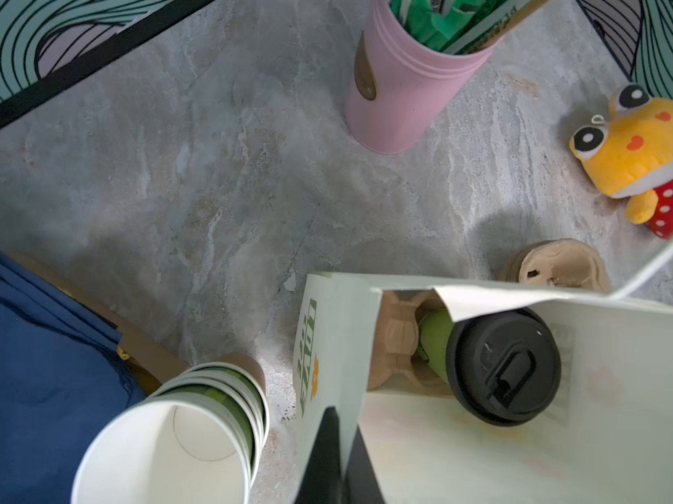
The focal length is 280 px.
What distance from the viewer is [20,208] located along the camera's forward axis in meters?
0.297

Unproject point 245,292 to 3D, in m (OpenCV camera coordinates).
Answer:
(-0.104, 0.044, 0.322)

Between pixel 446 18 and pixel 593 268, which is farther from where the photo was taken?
pixel 593 268

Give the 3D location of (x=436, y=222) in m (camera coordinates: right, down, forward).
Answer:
(0.127, -0.034, 0.361)

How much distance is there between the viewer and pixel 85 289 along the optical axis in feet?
0.978

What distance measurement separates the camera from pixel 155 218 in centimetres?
31.5

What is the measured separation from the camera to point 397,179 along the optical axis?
359mm

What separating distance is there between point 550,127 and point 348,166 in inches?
11.49

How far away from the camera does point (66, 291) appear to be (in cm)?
27.5

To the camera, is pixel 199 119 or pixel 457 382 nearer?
pixel 457 382

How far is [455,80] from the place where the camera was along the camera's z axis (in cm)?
23.3

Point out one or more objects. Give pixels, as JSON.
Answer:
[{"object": "brown pulp carrier", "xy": [396, 340]}]

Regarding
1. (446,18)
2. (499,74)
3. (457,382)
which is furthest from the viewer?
(499,74)

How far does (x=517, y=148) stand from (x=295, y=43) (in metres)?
0.316

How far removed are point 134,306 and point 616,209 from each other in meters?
0.628

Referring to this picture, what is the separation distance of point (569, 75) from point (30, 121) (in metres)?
0.674

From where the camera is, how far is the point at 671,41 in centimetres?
42.6

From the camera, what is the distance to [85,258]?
0.988 ft
